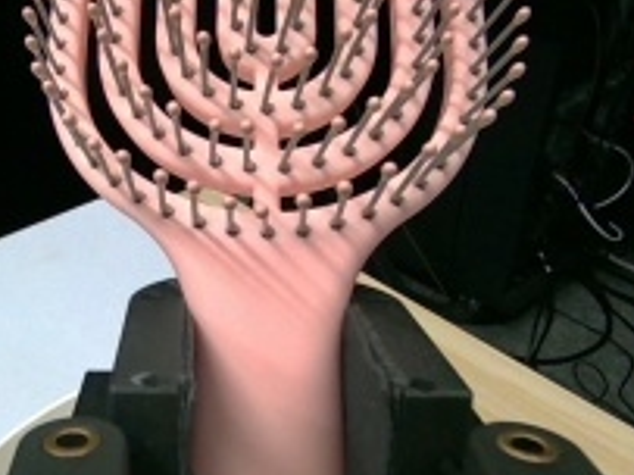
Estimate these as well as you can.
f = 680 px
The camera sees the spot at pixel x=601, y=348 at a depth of 143 centimeters.
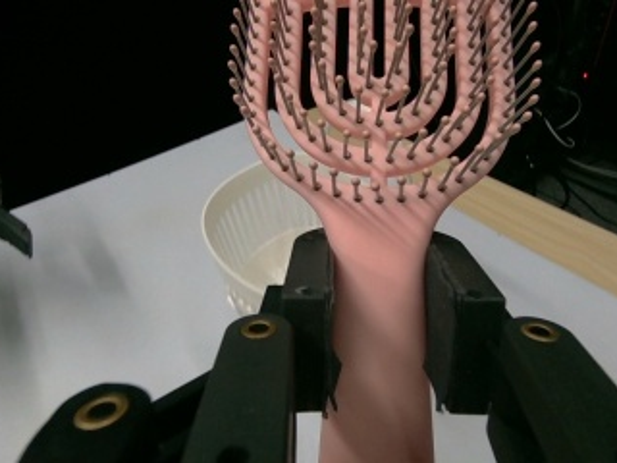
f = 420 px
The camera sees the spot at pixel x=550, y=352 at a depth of 6 centimeters.
